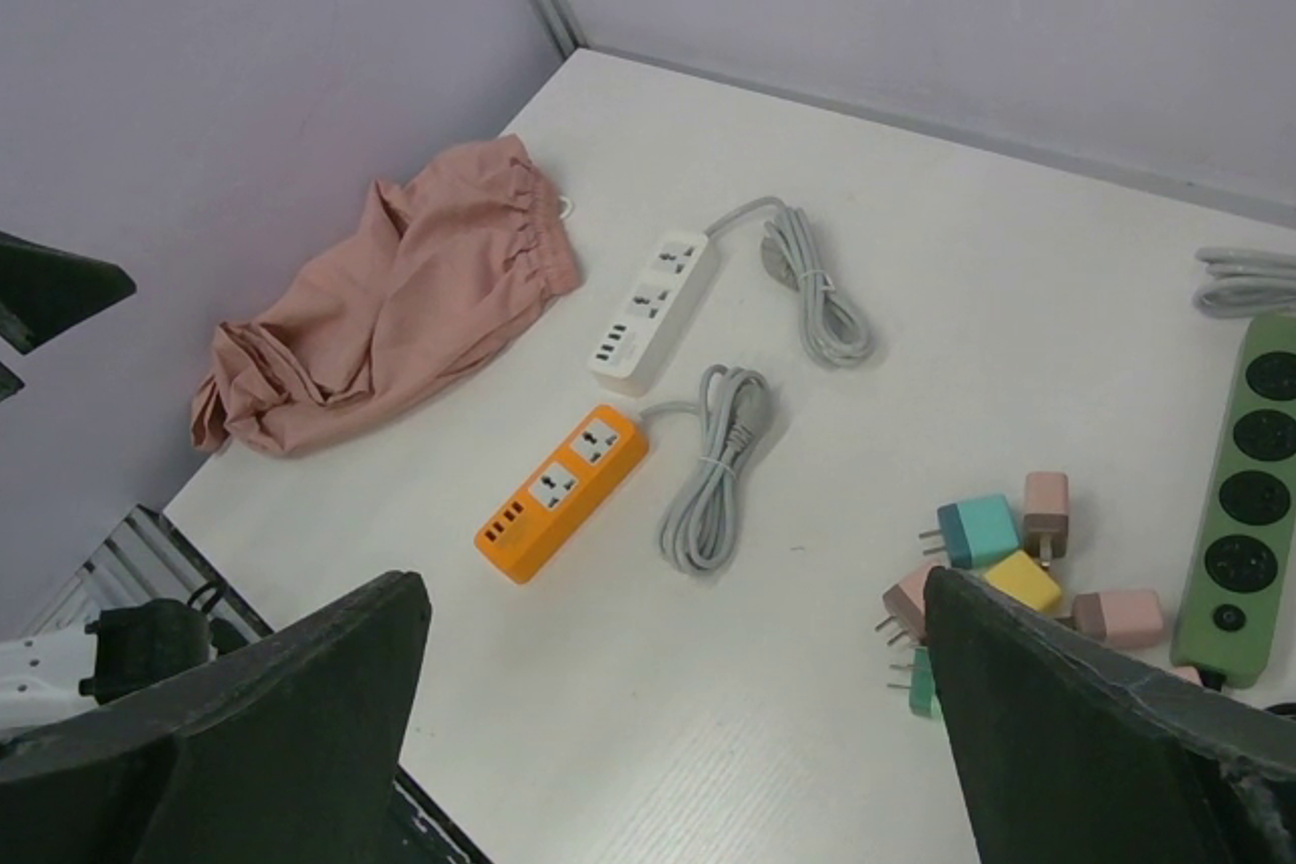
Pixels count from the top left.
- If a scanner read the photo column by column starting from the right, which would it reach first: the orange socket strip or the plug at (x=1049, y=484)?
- The plug.
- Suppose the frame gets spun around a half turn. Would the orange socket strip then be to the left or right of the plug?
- Right.
